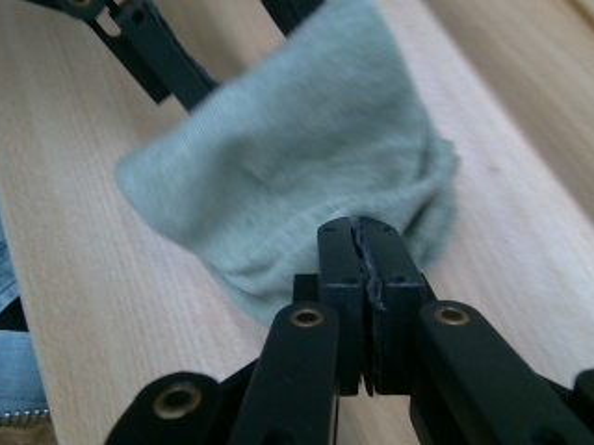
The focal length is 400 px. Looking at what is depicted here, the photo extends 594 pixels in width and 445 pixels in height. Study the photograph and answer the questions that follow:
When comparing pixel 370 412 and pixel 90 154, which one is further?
pixel 90 154

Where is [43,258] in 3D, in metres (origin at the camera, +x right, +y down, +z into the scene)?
(-0.087, 0.012, 0.142)

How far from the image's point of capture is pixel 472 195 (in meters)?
0.126

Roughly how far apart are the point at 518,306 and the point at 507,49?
9.0 cm

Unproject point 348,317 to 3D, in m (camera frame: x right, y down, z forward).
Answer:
(0.008, 0.015, 0.062)

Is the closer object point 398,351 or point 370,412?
point 398,351

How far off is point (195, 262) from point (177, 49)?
0.214 feet

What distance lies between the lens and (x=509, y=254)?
0.119 m

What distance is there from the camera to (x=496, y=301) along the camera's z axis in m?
0.117

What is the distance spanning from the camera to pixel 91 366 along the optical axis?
129 millimetres

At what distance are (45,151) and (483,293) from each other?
16.1 cm

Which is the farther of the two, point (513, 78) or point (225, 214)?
point (513, 78)

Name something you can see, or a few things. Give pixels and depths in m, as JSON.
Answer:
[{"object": "grey-green sock", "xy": [297, 156], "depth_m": 0.092}]

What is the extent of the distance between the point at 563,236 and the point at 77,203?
0.531 ft

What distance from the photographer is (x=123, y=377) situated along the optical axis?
4.99 inches

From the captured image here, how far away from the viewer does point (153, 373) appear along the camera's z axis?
126 mm

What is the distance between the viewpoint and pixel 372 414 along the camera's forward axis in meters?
0.113

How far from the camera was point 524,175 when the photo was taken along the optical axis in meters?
0.125
